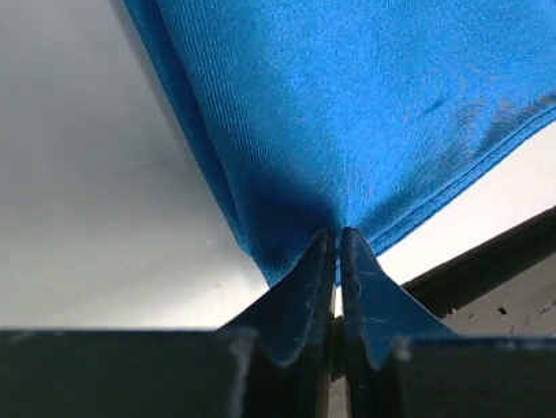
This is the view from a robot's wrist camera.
Compare the depth of the surface at (x=78, y=111) and the cloth seen at (x=420, y=23); which is closer to the camera?
1: the cloth seen at (x=420, y=23)
2: the surface at (x=78, y=111)
2: the surface at (x=78, y=111)

depth of the surface at (x=410, y=52)
1: 279 millimetres
2: 135 millimetres
3: 32 millimetres
4: 65 millimetres
2: 135 millimetres

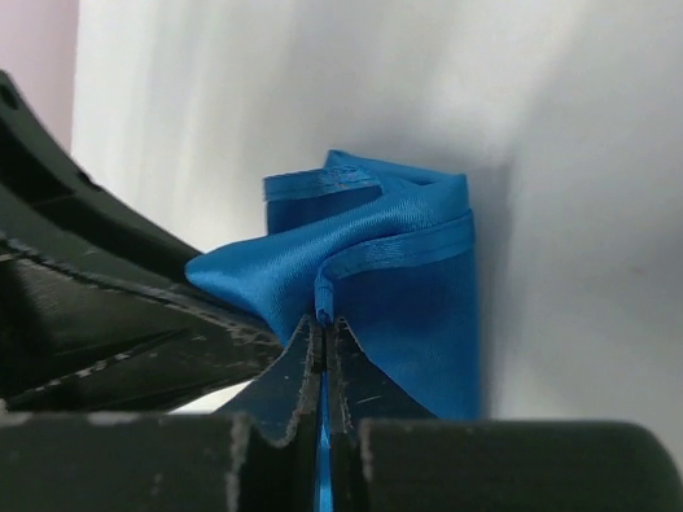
Compare the depth of the surface at (x=62, y=1) and the napkin seen at (x=416, y=275); which is closer to the camera?
1: the napkin seen at (x=416, y=275)
2: the surface at (x=62, y=1)
1: the napkin seen at (x=416, y=275)

depth of the surface at (x=14, y=342)
1: 130 millimetres
2: 63 millimetres
1: 130 millimetres

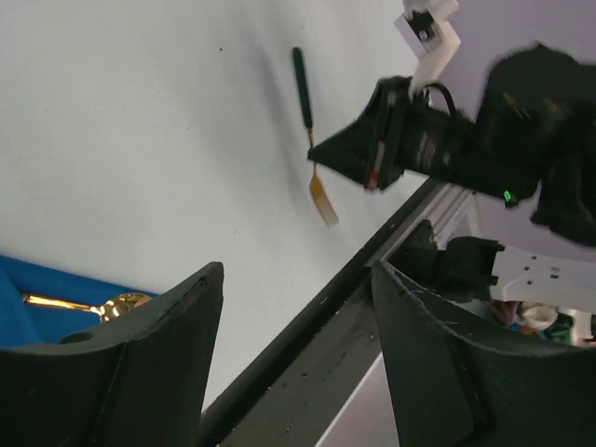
Compare the depth of the surface at (x=351, y=138) and the black rail seen at (x=307, y=307); which is closer to the camera?
1: the black rail seen at (x=307, y=307)
2: the surface at (x=351, y=138)
2: the surface at (x=351, y=138)

depth of the surface at (x=267, y=423)
1: 196 millimetres
2: 412 millimetres
2: 412 millimetres

